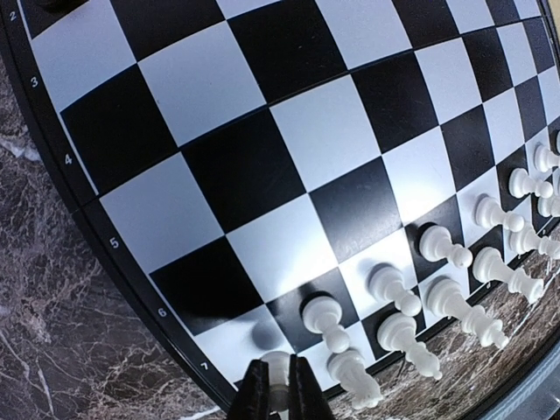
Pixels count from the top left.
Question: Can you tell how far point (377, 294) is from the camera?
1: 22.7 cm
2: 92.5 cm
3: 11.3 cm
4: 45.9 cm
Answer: 3

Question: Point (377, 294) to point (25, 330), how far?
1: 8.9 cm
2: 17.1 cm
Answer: 2

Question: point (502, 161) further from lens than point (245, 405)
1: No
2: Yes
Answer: 2

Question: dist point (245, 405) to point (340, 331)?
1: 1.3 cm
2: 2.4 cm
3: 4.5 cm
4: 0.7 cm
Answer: 3

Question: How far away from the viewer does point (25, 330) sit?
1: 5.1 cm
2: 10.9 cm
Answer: 2

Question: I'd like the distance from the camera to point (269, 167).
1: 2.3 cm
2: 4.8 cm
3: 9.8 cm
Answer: 3

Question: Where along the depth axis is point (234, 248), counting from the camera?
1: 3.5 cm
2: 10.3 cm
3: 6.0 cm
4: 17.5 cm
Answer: 2

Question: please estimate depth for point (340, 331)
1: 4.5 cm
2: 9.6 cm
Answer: 2

